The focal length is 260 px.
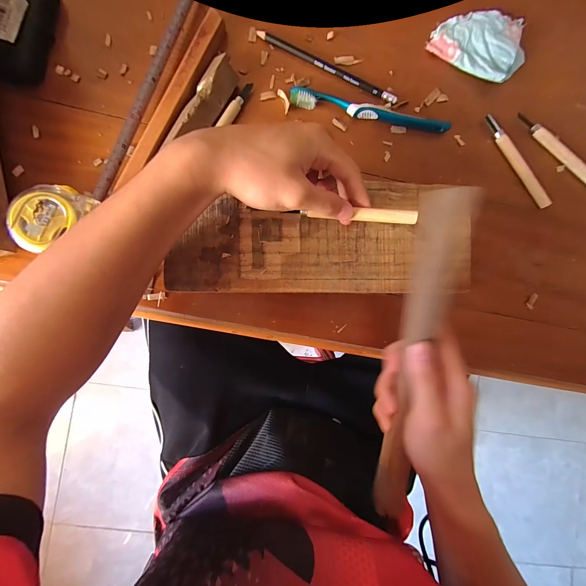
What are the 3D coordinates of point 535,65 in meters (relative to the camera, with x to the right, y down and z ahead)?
(0.298, -0.280, 0.325)

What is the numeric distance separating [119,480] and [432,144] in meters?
1.339

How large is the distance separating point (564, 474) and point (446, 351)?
1.439 metres

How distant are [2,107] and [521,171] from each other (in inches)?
22.75

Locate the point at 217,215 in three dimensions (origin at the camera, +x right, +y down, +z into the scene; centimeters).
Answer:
(-7.3, -7.5, 25.6)

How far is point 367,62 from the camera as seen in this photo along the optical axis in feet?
1.017

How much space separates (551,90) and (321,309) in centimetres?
40.1

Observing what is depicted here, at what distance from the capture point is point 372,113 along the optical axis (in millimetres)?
301

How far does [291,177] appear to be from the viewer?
0.193m

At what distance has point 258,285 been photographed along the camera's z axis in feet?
0.850

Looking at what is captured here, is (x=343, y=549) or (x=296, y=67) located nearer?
(x=343, y=549)

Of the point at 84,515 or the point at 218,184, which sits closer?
the point at 218,184

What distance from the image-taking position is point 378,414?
0.266 meters

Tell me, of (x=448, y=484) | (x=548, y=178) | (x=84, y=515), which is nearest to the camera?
(x=448, y=484)

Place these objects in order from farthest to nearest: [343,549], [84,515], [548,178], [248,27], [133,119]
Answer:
[84,515] → [548,178] → [248,27] → [133,119] → [343,549]

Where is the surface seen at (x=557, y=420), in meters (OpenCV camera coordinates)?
(1.031, 0.497, 1.030)

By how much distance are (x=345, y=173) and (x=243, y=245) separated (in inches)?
4.46

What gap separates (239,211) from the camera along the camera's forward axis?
259mm

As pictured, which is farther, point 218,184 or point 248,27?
point 248,27

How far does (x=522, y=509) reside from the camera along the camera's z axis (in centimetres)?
105.3

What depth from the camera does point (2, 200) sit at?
26.0 cm

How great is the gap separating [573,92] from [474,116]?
5.36 inches

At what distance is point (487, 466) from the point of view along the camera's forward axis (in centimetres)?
101.7
